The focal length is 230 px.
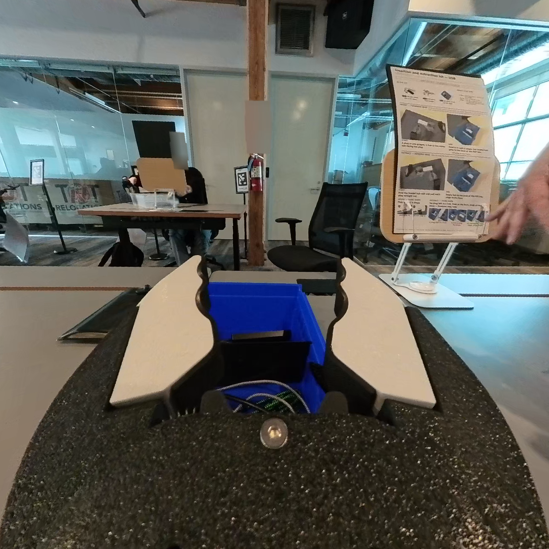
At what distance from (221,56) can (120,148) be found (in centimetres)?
201.7

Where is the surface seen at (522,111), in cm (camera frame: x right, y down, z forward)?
(409.1, -269.2, 379.5)

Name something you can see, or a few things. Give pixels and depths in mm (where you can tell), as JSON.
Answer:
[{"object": "black divider", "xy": [264, 360], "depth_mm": 324}, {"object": "cables", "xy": [281, 400]}, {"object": "blue bin", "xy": [267, 309], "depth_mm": 447}, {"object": "grey table", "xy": [38, 341], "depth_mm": 405}]

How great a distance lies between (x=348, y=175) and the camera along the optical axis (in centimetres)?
376.5

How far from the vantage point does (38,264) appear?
271.1 cm

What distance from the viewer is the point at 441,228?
0.605 meters

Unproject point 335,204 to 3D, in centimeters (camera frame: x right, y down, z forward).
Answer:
(49.1, -56.4, 185.2)

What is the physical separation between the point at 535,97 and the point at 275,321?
19.566 ft

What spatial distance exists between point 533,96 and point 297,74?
3826mm

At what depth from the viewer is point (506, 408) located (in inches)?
12.61

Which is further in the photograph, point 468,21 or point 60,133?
point 60,133

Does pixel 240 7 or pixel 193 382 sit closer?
pixel 193 382

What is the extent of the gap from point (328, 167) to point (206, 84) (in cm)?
212.3

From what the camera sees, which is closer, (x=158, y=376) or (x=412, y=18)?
(x=158, y=376)

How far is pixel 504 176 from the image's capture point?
3958mm

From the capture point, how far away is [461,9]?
2.055m

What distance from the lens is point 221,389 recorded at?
1.068 feet

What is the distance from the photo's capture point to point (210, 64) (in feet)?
10.397
